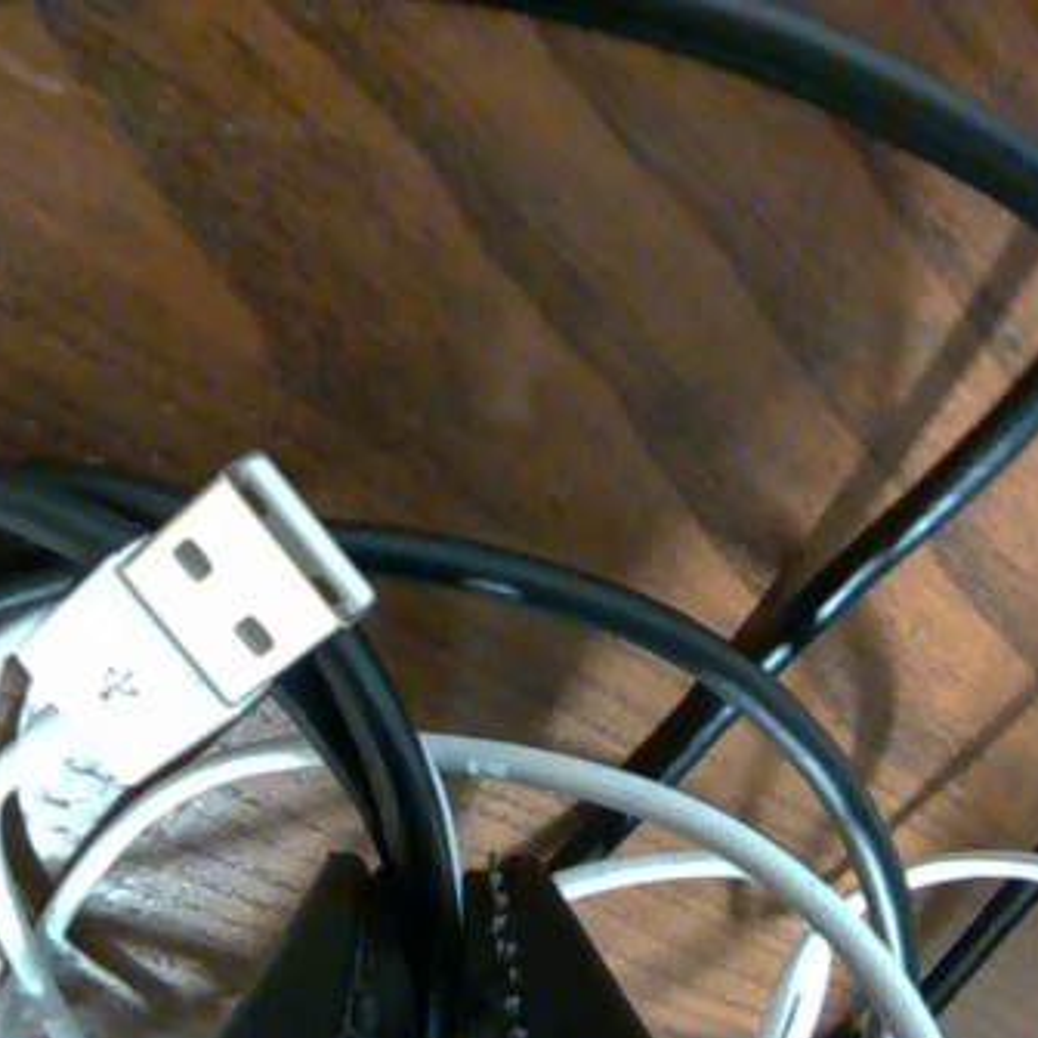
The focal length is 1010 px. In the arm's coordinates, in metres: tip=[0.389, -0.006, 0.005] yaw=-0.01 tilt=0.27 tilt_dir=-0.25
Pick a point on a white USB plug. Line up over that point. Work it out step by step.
White USB plug: at (220, 600)
Spot straight below the gripper: (427, 912)
Error right in the picture ≈ -0.015 m
Error up in the picture ≈ 0.041 m
Picture right, in the arm's axes = (cos(yaw), sin(yaw)) = (cos(-0.01), sin(-0.01)) = (1.000, -0.010)
Picture up, in the arm's axes = (-sin(yaw), cos(yaw)) = (0.010, 1.000)
Move = error right × picture right + error up × picture up = -0.015 × (1.000, -0.010) + 0.041 × (0.010, 1.000) = (-0.015, 0.041) m
Goal = tip + move = (0.389, -0.006) + (-0.015, 0.041) = (0.374, 0.035) m
Distance to move = √((-0.015)² + 0.041²) = 0.044 m
Already lined up (within 0.02 m)? 0.044 ≥ 0.02, so no
